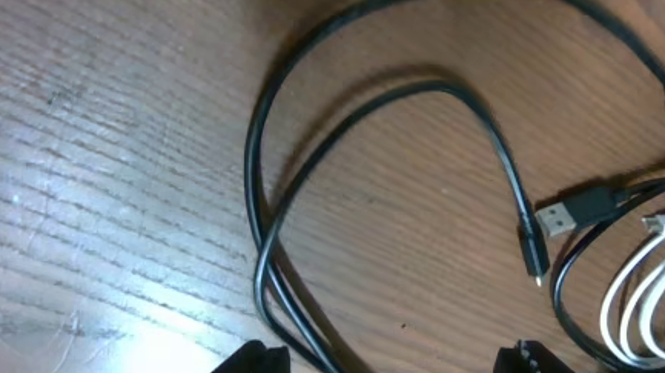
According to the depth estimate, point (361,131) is 7 inches from the camera.
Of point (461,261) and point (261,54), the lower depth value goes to point (261,54).
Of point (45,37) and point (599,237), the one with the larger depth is point (599,237).
